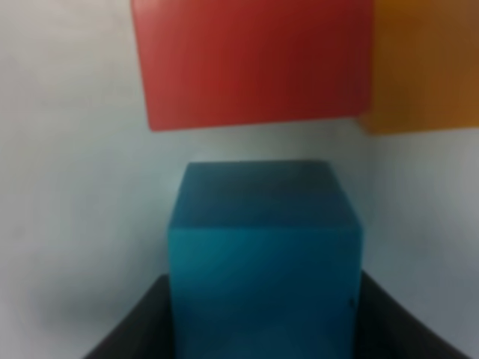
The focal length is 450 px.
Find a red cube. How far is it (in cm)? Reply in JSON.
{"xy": [250, 63], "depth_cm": 8.7}
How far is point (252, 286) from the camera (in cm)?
9.5
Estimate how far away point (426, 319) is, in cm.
15.0
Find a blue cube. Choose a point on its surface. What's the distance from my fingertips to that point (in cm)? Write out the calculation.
Where the fingertips would meet: at (255, 297), depth ≈ 12.0 cm
Blue cube: at (264, 255), depth ≈ 9.2 cm
Ahead = object depth − fingertip depth = 9.2 − 12.0 = -2.8 cm
Right of the fingertips ≈ 0.1 cm
Down from the fingertips ≈ -1.6 cm
Distance = √(ahead² + right² + down²) = √((-2.8)² + 0.1² + (-1.6)²) = 3.2 cm
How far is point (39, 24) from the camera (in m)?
0.106
